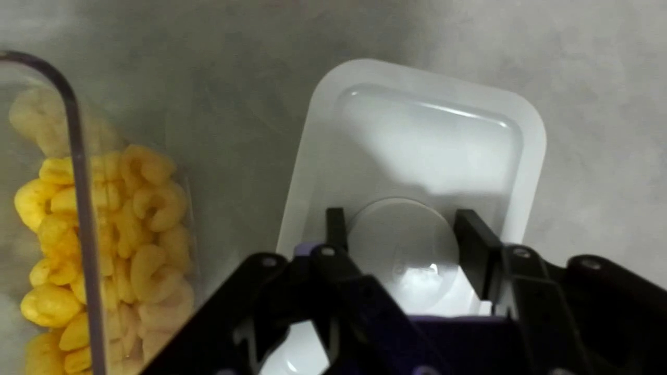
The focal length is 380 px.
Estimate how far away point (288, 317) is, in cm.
11.7
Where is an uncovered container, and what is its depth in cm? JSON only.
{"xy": [85, 208], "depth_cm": 16.3}
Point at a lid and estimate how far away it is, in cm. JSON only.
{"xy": [437, 140], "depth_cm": 17.2}
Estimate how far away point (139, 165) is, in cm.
23.5
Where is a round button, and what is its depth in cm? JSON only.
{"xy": [400, 250], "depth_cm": 16.8}
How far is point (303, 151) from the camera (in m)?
0.17
